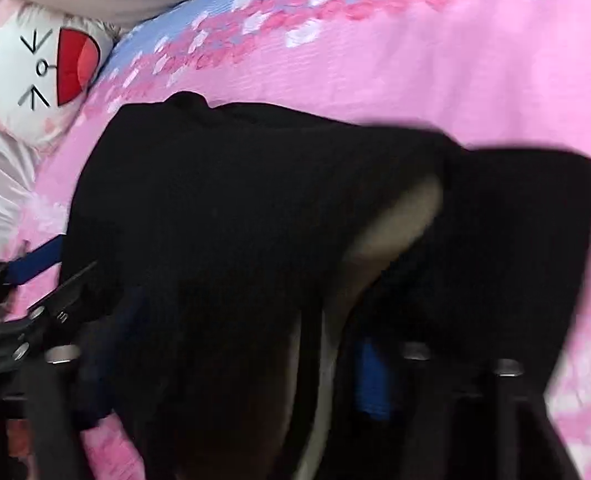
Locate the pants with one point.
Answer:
(267, 235)

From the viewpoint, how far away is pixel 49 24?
0.50m

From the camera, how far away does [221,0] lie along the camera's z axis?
14.57 inches

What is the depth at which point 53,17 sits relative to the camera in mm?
497

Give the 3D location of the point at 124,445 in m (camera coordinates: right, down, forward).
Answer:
(-0.119, 0.162, 0.200)

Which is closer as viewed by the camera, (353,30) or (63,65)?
(353,30)

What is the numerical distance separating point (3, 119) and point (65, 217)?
1.448 feet

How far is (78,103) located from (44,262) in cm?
63.1

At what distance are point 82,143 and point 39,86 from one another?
247 millimetres

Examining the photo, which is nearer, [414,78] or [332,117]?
[414,78]

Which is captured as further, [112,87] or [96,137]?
[112,87]

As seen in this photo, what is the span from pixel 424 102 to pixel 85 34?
2.507ft

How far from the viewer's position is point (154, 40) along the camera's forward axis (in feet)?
1.58

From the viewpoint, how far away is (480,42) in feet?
0.48

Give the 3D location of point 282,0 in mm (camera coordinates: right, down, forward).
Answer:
(-4, -237, 280)

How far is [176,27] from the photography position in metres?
0.44

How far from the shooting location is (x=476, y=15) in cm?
15.2

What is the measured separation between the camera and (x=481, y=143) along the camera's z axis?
0.456 ft
